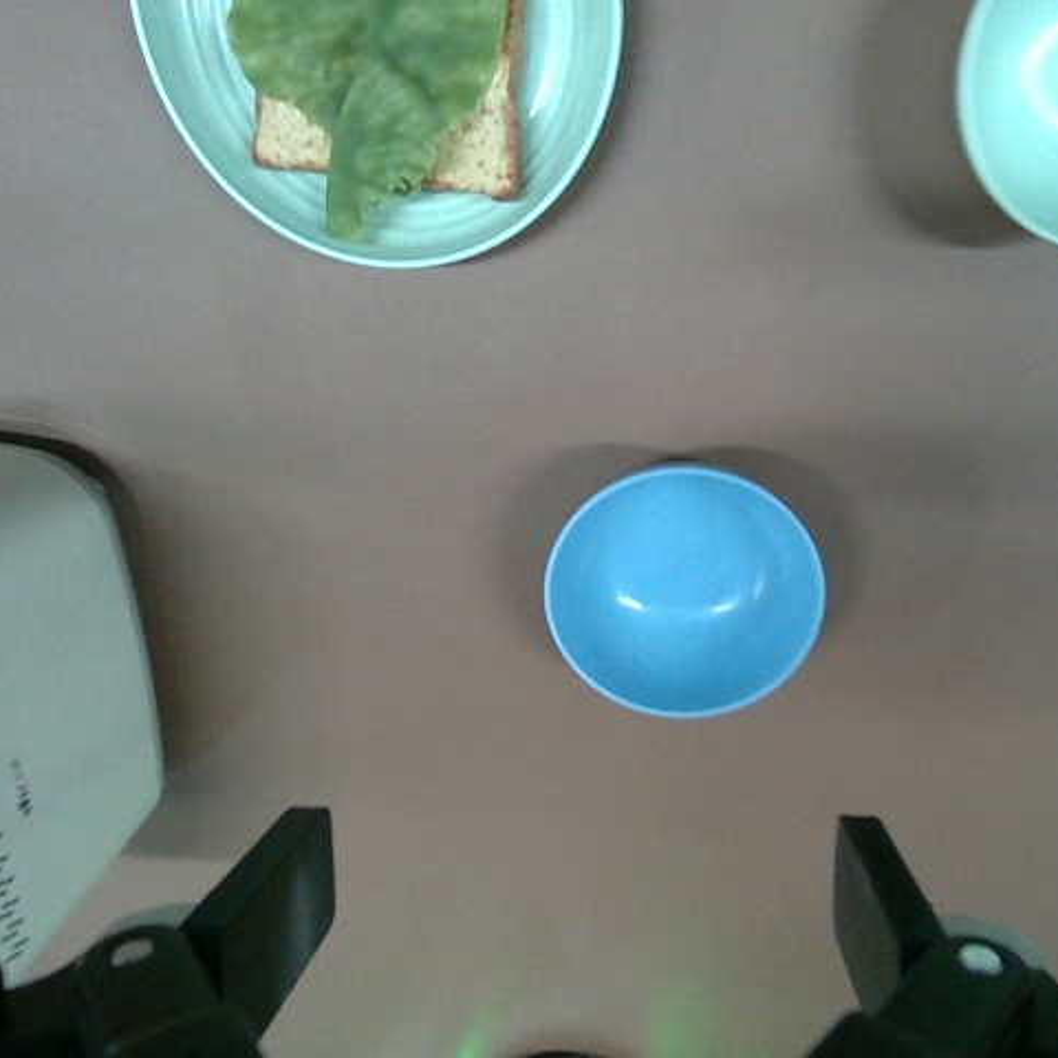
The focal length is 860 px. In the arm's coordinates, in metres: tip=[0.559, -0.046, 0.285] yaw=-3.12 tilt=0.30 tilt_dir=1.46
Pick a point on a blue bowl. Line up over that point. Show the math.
Blue bowl: pixel (684, 578)
Going straight down, the gripper lands at: (636, 472)
Offset right in the image ≈ 0.022 m
Offset up in the image ≈ -0.073 m
Image right, in the arm's axes = (cos(yaw), sin(yaw)) = (cos(-3.12), sin(-3.12)) = (-1.000, -0.022)
Image up, in the arm's axes = (-sin(yaw), cos(yaw)) = (0.022, -1.000)
Move = offset right · image right + offset up · image up = 0.022 · (-1.000, -0.022) + (-0.073) · (0.022, -1.000) = (-0.024, 0.073) m
Target = tip + move = (0.559, -0.046) + (-0.024, 0.073) = (0.535, 0.027) m
Length of the move = √((-0.024)² + 0.073²) = 0.077 m
Already lined up (within 0.02 m)? 0.077 ≥ 0.02, so no
